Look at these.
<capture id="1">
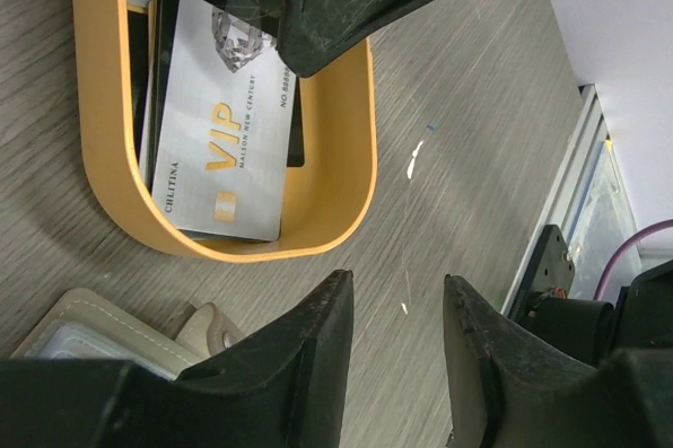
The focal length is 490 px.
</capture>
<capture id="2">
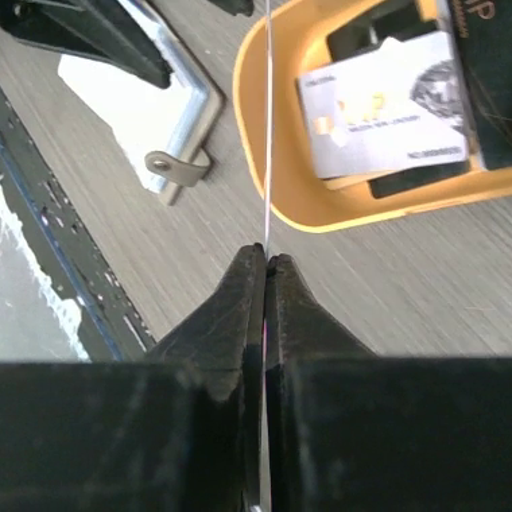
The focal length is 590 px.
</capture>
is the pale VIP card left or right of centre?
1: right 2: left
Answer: 1
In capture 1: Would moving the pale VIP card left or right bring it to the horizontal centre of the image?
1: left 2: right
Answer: 2
